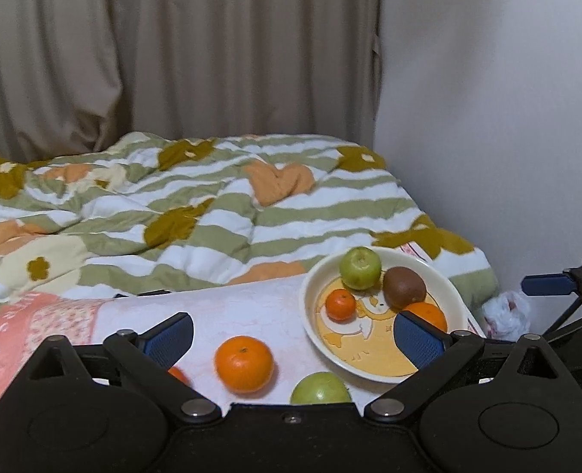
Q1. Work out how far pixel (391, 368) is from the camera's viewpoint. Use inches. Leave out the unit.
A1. 12.2

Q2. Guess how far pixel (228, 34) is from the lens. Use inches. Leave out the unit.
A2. 43.4

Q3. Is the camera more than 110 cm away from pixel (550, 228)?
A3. no

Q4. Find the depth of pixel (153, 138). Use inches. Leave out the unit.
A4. 47.5

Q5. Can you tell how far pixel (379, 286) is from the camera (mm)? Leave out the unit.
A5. 405

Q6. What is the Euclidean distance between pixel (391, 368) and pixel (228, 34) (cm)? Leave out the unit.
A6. 130.0

